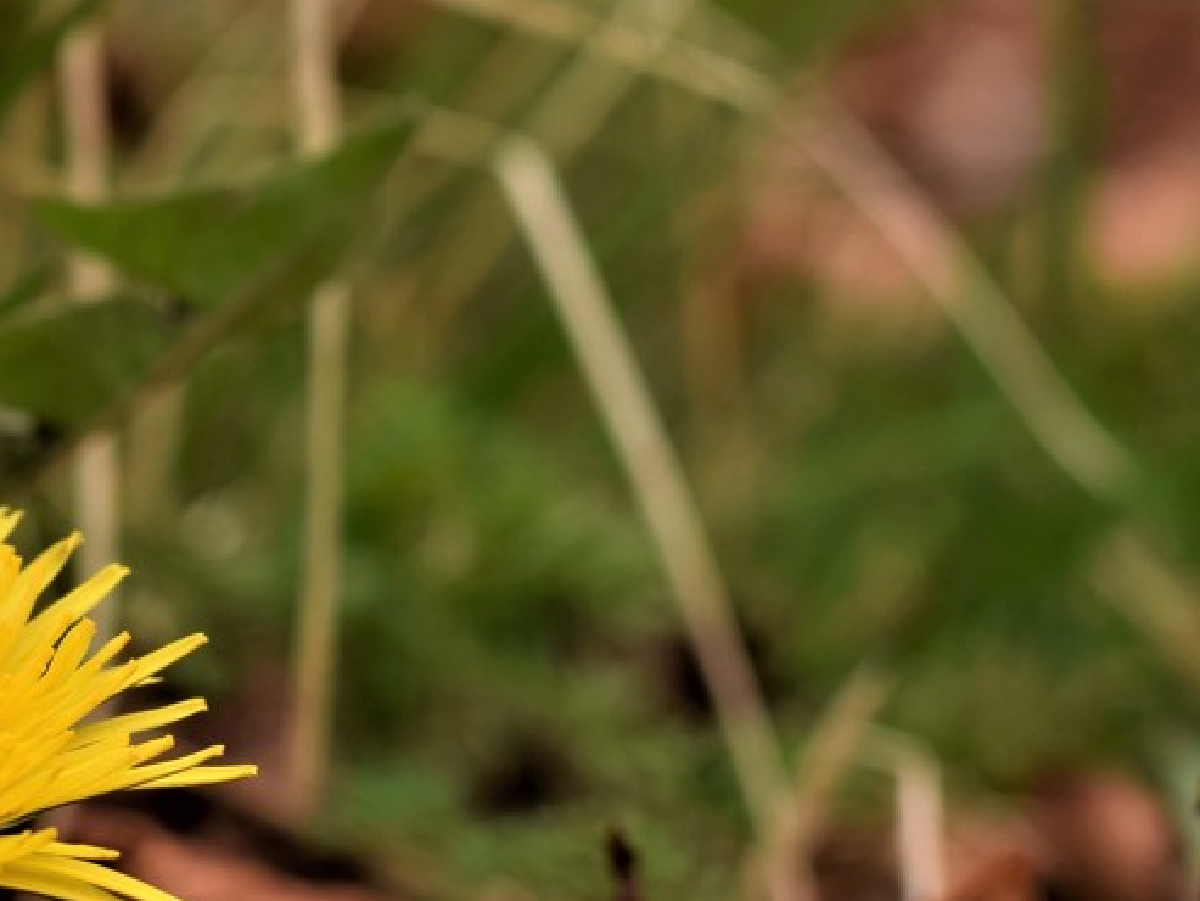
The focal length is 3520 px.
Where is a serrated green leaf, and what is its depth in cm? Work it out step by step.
Location: (242, 222)
Endpoints: (71, 244), (400, 154)
Apparent size = sqrt((400 - 71)^2 + (244 - 154)^2) = 341 px
True size ≈ 1.9 cm
Depth = focal length * true size / apparent size = 3520 * 1.9 / 341 = 19.6 cm
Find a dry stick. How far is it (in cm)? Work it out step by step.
Location: (648, 473)
Endpoints: (517, 140), (777, 816)
Apparent size = sqrt((777 - 517)^2 + (816 - 140)^2) = 724 px
True size ≈ 4.9 cm
Depth = focal length * true size / apparent size = 3520 * 4.9 / 724 = 23.8 cm
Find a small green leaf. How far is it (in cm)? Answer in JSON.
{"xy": [30, 361], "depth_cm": 19.2}
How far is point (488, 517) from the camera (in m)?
0.243
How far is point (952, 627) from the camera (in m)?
0.269
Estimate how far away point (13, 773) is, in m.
0.138
